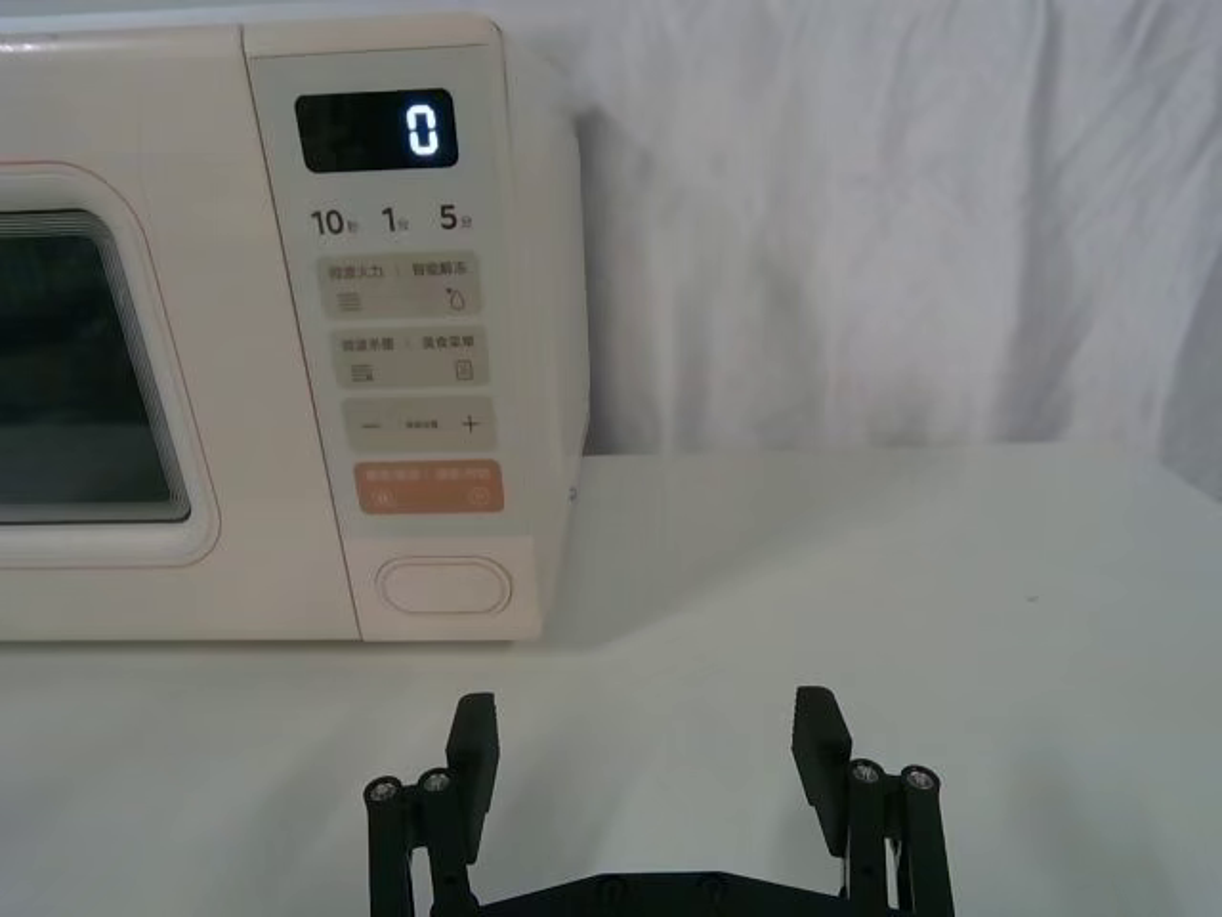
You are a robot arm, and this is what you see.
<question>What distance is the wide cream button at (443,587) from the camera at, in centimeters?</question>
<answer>31.5 cm</answer>
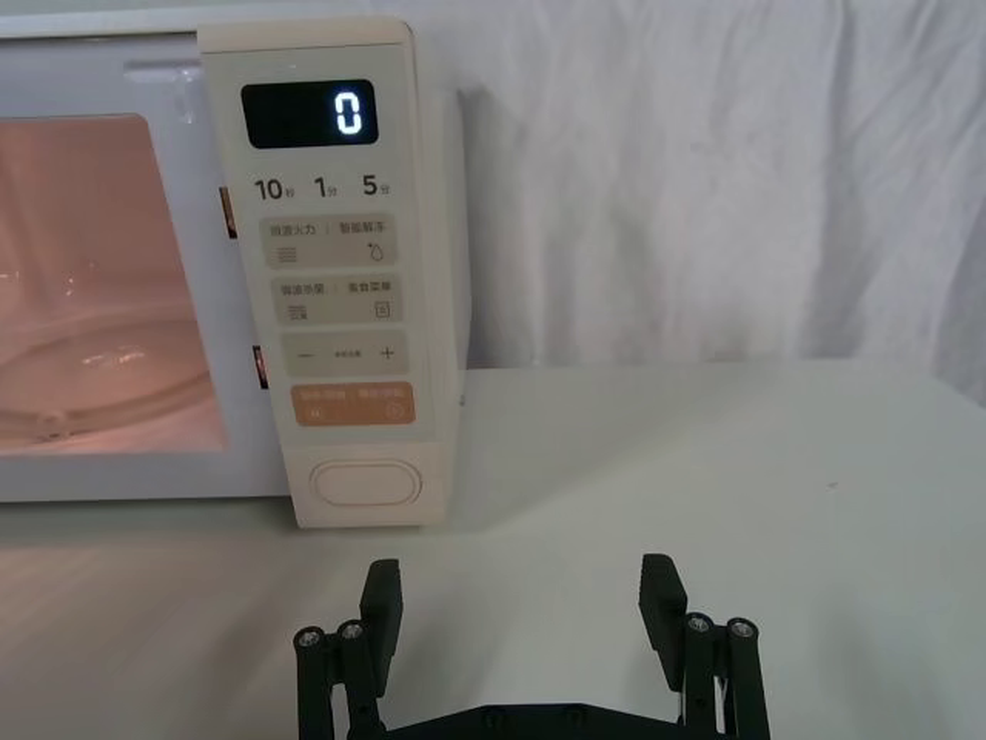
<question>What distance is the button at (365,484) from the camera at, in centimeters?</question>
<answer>31.0 cm</answer>
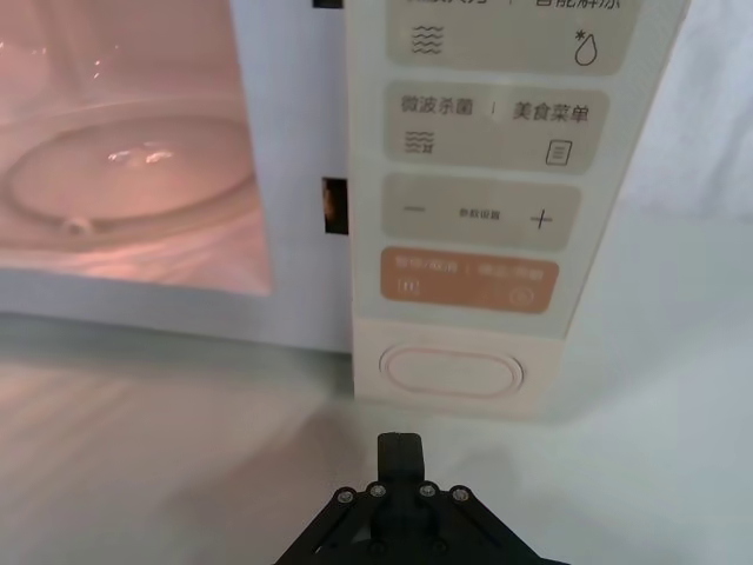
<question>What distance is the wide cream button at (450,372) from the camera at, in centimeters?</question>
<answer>18.6 cm</answer>
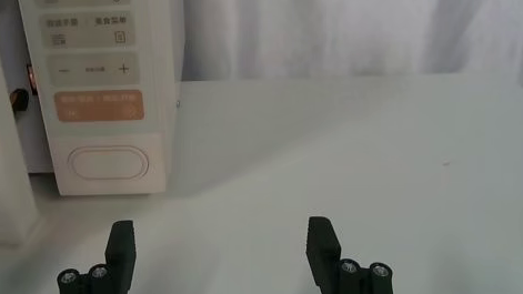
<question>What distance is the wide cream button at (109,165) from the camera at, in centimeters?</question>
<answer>31.0 cm</answer>
